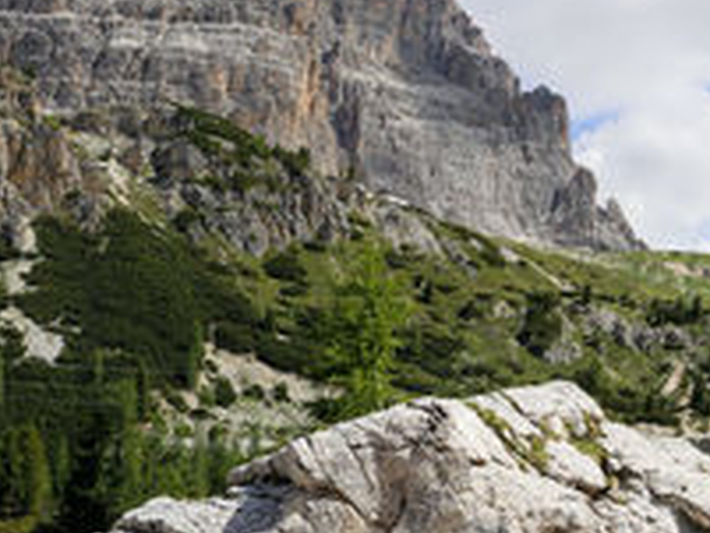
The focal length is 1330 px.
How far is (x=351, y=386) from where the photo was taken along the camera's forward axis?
46.6 m

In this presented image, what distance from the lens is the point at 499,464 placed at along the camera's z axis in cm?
1893

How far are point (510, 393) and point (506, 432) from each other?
1760mm

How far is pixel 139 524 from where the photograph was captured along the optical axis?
793 inches

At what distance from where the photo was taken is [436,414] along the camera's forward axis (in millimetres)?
19131

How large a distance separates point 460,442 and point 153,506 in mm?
4839

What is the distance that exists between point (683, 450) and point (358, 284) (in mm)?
26133

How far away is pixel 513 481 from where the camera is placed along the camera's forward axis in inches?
734

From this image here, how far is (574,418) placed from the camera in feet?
70.7

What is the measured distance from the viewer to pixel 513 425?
2019cm

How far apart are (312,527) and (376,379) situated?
90.5 feet

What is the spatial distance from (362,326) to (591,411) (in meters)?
24.4

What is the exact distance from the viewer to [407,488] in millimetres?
18665

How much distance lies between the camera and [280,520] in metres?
18.7

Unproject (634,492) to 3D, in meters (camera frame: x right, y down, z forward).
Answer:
(4.34, 3.49, 20.08)

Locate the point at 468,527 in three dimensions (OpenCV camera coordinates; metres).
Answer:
(1.59, 3.57, 17.98)

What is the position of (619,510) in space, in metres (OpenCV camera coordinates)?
(3.93, 3.58, 19.13)
